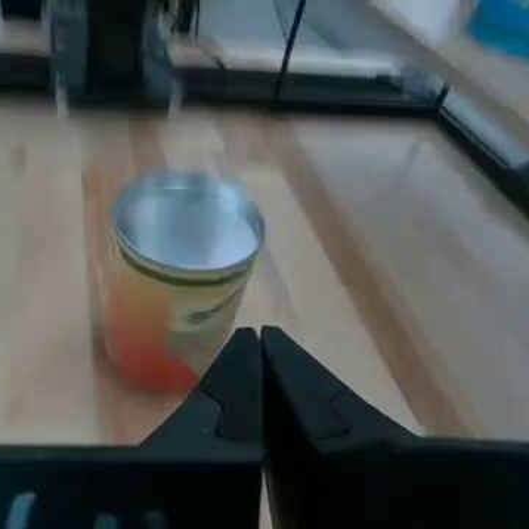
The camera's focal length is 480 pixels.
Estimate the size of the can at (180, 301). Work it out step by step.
Physical size ≈ 11.3 cm
Edge pixels: (173, 390), (192, 173)
Apparent size = √((192 − 173)² + (390 − 173)²) = 218 px
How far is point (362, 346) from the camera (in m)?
0.30
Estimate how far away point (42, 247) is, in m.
0.32
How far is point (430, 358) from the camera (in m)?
0.30
